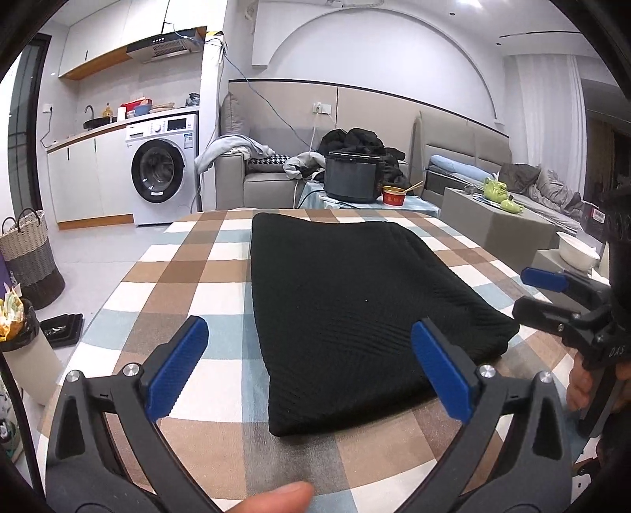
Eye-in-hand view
Which of these two is further from the camera: the checked tablecloth at (189, 276), the black garment at (347, 311)?
a. the black garment
b. the checked tablecloth
b.
Which one is closer up, the surface at (294, 181) or the surface at (225, 426)?
a. the surface at (294, 181)
b. the surface at (225, 426)
b.
Where along the depth axis is the surface at (468, 117), counting from the camera?
a. 4.5 m
b. 2.4 m
b.
